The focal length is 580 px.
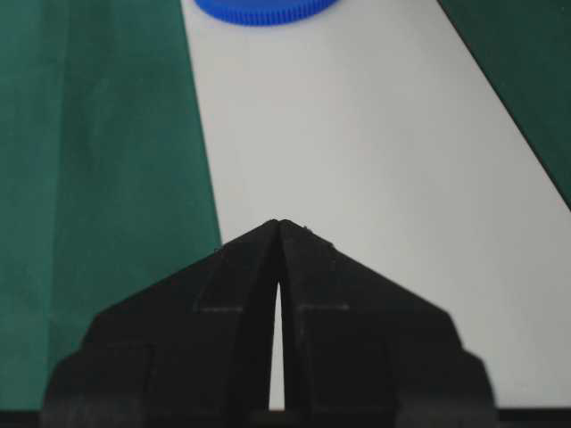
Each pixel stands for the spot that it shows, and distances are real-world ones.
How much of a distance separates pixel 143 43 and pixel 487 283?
37.7 cm

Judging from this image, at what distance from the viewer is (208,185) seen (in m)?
0.430

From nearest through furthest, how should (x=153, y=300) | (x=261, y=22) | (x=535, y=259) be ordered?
(x=153, y=300) → (x=535, y=259) → (x=261, y=22)

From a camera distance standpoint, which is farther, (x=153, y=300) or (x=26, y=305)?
(x=26, y=305)

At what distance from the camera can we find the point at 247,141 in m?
0.434

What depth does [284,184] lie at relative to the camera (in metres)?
0.407

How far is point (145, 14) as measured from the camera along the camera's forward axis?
560 millimetres

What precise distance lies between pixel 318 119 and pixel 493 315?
0.193 meters

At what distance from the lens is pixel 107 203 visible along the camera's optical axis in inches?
17.33

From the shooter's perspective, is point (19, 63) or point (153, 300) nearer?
point (153, 300)

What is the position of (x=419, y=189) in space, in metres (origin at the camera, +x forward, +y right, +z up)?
(0.388, 0.092, 0.022)

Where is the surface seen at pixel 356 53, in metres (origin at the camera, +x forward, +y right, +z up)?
(0.472, 0.061, 0.137)

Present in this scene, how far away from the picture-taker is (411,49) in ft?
1.527

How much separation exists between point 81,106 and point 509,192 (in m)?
0.356

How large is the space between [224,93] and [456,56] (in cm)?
18.6

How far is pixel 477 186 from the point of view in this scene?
38.3cm

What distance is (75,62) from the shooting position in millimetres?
539

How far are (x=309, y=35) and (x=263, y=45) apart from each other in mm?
40

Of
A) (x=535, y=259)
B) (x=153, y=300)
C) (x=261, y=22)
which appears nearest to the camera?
(x=153, y=300)

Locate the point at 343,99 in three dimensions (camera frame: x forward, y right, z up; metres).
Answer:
(0.445, 0.047, 0.094)

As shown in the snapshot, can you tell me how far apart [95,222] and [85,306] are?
0.226 ft

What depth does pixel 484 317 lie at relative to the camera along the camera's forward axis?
332mm
